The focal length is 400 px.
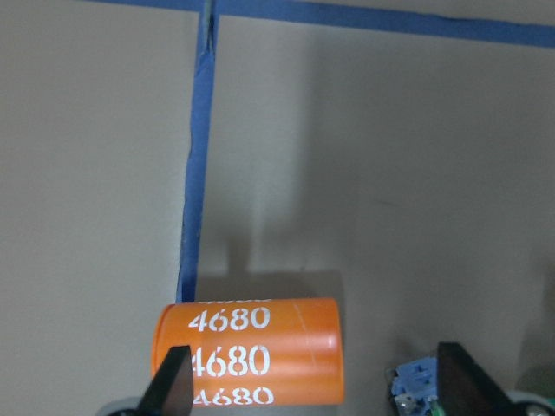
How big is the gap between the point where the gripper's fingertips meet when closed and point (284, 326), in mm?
16

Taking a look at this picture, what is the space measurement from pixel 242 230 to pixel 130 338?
8.5 centimetres

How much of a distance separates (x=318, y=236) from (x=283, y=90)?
0.245 ft

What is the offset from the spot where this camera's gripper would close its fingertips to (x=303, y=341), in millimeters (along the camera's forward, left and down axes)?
(5, 3, -3)

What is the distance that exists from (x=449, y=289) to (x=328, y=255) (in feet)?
0.21

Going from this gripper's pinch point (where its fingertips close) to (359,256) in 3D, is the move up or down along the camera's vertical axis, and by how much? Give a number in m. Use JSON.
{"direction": "up", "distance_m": 0.033}

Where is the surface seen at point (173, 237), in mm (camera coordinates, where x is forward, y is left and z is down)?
(209, 55, 14)

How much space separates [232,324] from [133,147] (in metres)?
0.10

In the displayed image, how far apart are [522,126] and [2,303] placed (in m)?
0.28

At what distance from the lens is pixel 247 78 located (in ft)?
0.65

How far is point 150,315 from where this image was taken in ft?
0.70

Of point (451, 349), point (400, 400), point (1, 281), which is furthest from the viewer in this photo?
point (1, 281)

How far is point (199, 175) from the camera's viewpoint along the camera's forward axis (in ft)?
0.67

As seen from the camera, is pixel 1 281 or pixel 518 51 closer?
pixel 518 51

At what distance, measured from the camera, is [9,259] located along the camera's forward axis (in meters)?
0.21

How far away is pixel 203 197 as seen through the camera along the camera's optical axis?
20.5cm

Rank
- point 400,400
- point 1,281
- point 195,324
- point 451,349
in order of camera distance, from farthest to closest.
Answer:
point 1,281, point 400,400, point 195,324, point 451,349

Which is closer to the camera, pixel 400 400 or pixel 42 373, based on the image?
pixel 400 400

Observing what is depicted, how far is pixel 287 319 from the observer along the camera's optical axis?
171 mm

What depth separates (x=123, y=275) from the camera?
0.21 meters

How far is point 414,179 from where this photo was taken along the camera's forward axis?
0.20 meters

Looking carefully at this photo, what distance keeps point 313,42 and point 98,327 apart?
18.5 cm

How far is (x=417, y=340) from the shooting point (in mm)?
207

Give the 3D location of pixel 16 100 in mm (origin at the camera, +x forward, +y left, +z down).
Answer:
(205, 135, -56)

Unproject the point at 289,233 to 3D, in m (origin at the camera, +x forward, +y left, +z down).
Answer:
(0.205, -0.005, 0.012)

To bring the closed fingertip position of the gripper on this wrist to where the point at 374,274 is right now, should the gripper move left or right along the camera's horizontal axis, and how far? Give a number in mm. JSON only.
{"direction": "right", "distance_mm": 36}
